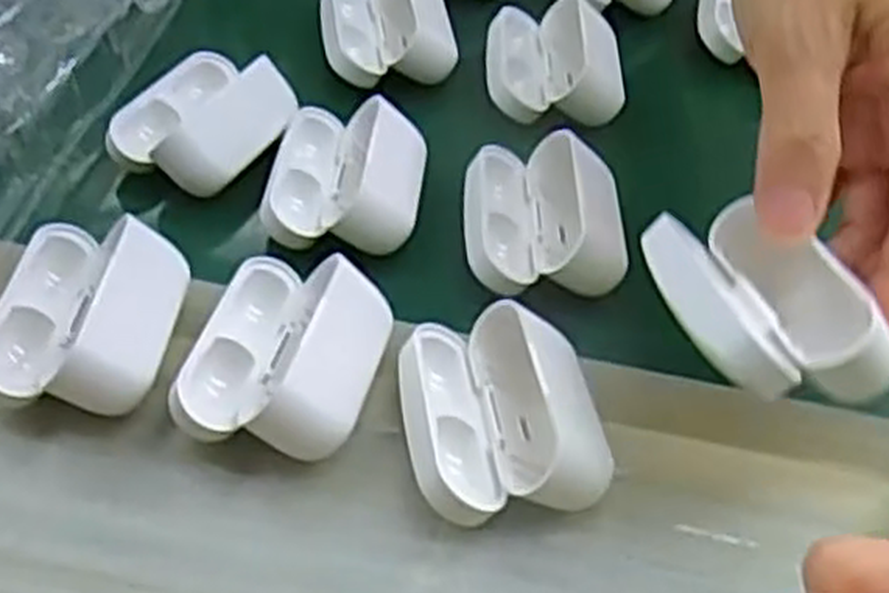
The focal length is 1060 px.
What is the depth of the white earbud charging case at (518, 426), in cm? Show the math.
Edge pixels: (502, 299), (569, 511)
Actual size ≈ 6.2 cm
Size in the image = √((569 - 502)² + (511 - 299)²) = 222 px
Depth = focal length × actual size / size in the image = 1060 × 6.2 / 222 = 29.6 cm
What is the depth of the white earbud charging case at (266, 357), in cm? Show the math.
Edge pixels: (340, 253), (249, 432)
Actual size ≈ 5.9 cm
Size in the image = √((340 - 249)² + (432 - 253)²) = 201 px
Depth = focal length × actual size / size in the image = 1060 × 5.9 / 201 = 31.1 cm
